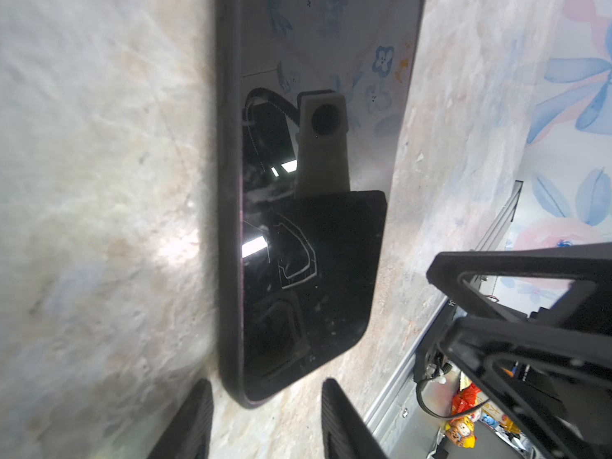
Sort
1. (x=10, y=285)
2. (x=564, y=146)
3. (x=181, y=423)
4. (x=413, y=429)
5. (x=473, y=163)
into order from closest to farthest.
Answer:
(x=10, y=285)
(x=181, y=423)
(x=473, y=163)
(x=413, y=429)
(x=564, y=146)

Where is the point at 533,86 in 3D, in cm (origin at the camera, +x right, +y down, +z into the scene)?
(27.0, -16.2, 38.3)

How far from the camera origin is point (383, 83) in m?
0.11

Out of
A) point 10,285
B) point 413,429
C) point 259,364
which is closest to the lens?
point 10,285

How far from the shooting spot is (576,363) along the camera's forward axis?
9.7 centimetres

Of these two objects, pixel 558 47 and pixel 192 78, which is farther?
pixel 558 47

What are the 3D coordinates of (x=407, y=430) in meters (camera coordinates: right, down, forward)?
(0.125, 0.237, 0.367)

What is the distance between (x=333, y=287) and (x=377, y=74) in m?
0.08

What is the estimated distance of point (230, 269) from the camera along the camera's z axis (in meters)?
0.08

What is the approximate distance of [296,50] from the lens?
0.252 feet

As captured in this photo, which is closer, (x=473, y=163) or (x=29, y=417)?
(x=29, y=417)

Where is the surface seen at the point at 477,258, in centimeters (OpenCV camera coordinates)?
(7.7, 1.3, 14.0)

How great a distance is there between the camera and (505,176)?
1.365ft

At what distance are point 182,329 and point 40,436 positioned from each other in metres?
0.04

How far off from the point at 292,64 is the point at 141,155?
0.05 m

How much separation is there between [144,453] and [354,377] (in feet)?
0.48

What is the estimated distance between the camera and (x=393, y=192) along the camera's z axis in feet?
0.54

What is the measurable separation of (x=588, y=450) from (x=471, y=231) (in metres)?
0.27

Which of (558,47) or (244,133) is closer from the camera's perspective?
(244,133)

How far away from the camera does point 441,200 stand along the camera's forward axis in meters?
0.23

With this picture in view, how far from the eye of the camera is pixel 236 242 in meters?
0.08

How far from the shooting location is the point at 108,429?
0.07 meters

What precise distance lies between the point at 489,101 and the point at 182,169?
0.28 m
